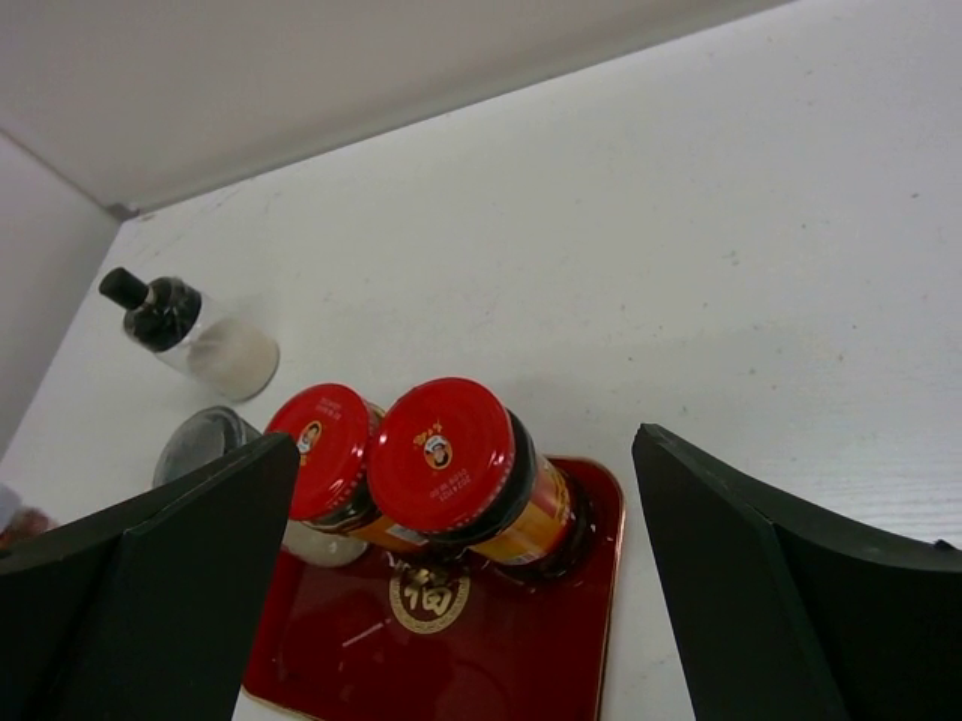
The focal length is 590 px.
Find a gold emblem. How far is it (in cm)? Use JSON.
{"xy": [429, 600], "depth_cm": 35.7}
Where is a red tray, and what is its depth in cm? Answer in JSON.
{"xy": [376, 639], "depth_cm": 35.9}
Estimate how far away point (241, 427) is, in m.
0.302
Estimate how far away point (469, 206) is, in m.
0.513
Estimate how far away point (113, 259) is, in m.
0.766
